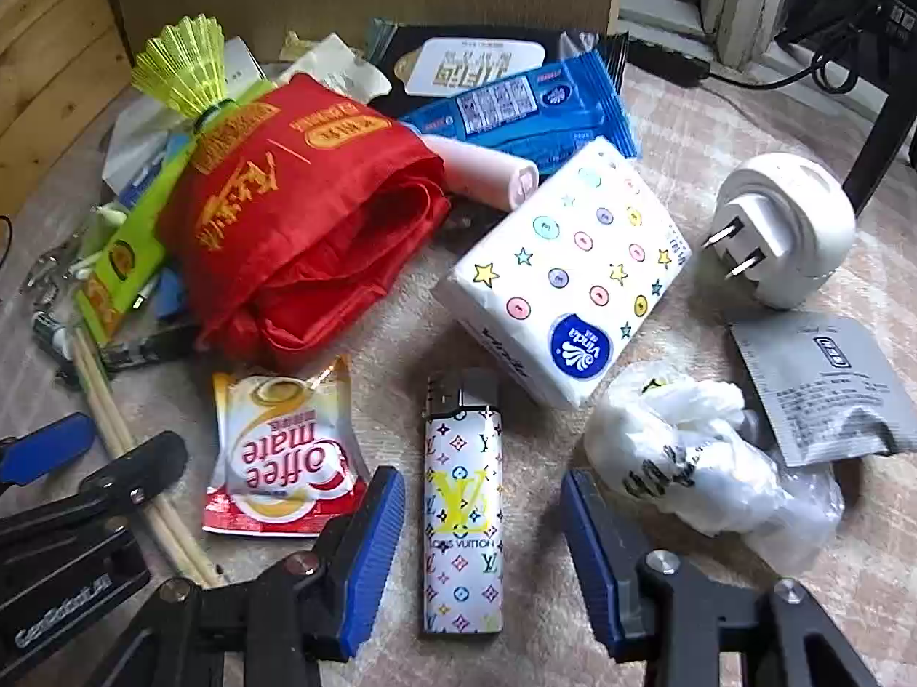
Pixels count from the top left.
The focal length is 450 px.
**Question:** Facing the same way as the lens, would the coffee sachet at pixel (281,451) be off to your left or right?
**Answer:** Left

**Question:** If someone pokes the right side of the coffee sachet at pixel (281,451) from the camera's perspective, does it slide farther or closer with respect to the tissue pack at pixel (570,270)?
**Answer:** Farther

